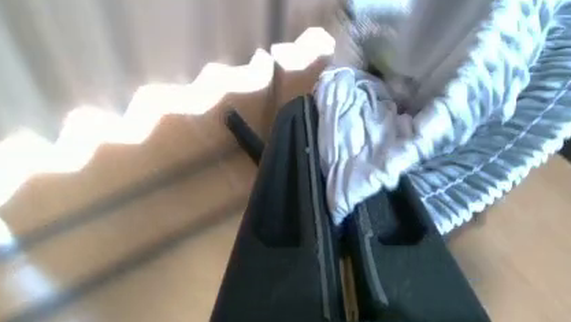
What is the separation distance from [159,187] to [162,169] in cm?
5.2

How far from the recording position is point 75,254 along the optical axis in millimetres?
967

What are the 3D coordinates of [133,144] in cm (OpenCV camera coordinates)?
(-38.6, -4.5, 114.9)

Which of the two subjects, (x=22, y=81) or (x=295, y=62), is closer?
(x=22, y=81)

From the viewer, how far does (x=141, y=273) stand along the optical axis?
3.133 ft

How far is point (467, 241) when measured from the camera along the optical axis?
1061 millimetres

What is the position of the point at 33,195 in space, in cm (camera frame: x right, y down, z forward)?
(-57.8, 7.7, 104.4)

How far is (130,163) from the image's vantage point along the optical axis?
3.652 ft

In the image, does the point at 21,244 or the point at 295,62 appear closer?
the point at 21,244

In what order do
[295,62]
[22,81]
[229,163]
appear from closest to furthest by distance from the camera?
[22,81] < [229,163] < [295,62]

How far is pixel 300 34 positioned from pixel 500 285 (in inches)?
34.11

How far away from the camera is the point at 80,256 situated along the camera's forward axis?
0.97 m

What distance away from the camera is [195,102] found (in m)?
1.25

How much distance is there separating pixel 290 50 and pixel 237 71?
0.645ft

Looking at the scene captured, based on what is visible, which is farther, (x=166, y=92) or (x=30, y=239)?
(x=166, y=92)

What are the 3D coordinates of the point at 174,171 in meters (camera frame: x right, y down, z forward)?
(-0.270, 0.024, 1.107)

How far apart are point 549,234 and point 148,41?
3.535 ft

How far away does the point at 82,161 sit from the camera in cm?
110.9

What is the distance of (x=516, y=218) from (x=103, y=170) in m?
1.02

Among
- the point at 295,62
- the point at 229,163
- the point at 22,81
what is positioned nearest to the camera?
the point at 22,81

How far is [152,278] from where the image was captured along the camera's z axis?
0.95 m

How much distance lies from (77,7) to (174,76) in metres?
0.33

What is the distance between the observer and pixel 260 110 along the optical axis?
4.106ft
